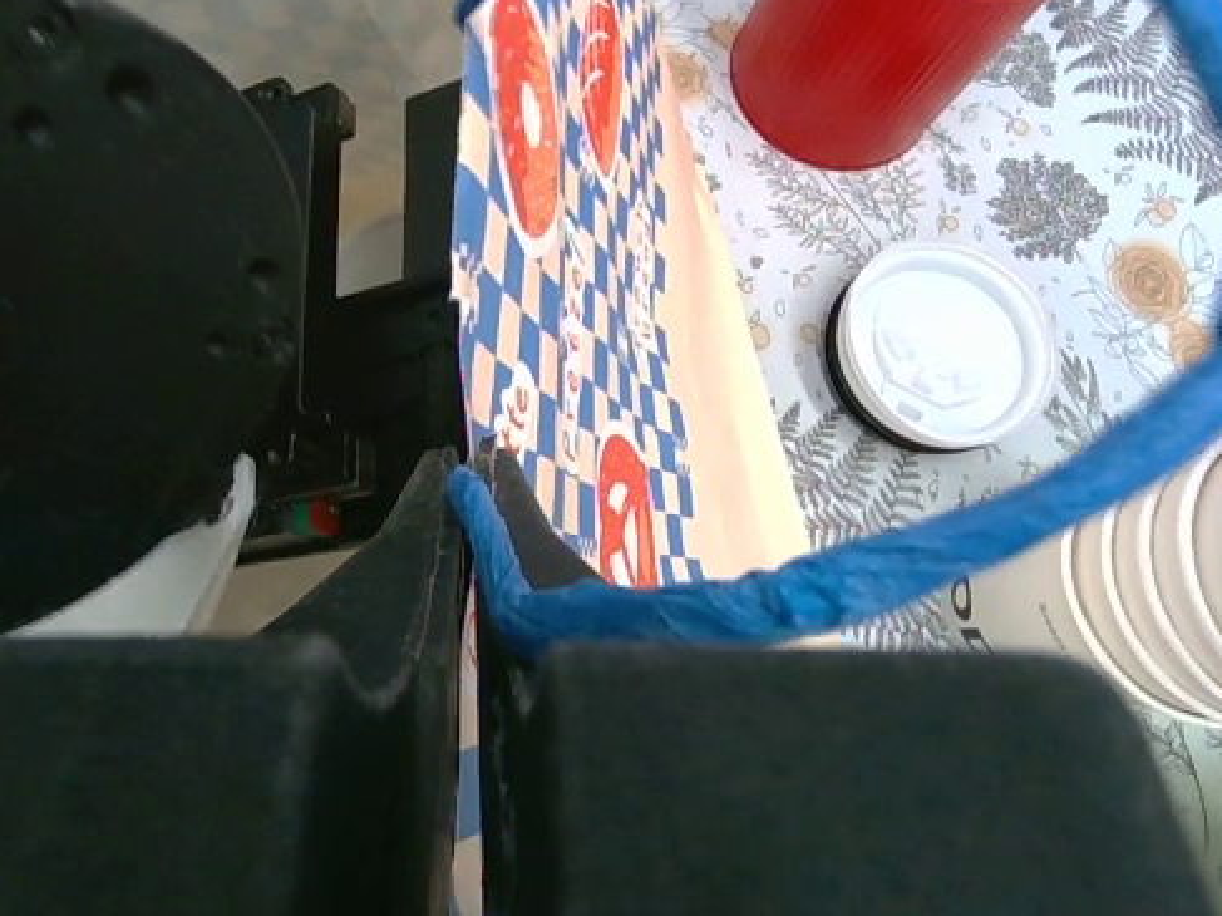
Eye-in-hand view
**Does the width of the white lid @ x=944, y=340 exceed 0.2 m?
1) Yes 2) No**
2) No

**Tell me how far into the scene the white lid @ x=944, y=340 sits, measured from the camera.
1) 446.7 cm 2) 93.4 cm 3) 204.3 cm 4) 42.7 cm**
4) 42.7 cm

